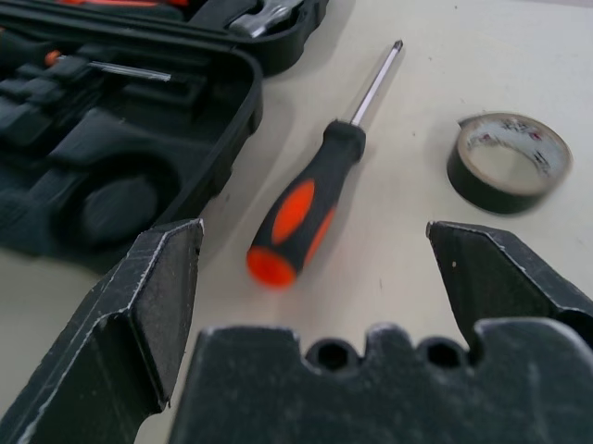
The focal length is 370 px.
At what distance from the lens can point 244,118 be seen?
182 mm

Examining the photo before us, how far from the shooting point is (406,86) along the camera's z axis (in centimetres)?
23.1

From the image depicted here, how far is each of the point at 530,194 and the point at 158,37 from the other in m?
0.216

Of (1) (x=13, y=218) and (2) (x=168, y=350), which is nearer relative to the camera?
(2) (x=168, y=350)

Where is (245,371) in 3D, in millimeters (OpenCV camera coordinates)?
(-7, 20, 48)

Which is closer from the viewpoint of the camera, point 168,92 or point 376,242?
point 376,242

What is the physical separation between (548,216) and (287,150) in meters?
0.133

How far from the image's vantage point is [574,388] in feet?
0.148

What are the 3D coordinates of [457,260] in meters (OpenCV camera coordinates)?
(0.040, 0.010, 0.092)

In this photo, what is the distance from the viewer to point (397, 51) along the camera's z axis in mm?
249

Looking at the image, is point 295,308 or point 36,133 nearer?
point 295,308

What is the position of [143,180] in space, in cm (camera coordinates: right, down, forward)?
(-7.4, -1.9, 17.8)

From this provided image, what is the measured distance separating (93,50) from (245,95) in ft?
0.336

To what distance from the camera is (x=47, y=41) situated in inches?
8.97

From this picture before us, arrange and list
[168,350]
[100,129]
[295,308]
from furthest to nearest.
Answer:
[100,129] → [295,308] → [168,350]

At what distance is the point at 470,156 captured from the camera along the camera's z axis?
196mm

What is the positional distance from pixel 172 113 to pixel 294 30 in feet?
0.292

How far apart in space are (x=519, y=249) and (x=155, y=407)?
3.02 inches

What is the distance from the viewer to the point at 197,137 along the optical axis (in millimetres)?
204

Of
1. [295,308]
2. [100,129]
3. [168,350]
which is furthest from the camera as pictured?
[100,129]

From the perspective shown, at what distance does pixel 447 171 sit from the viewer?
19.3 cm

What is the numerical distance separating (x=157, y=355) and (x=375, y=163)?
0.523ft

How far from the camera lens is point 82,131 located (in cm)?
19.1
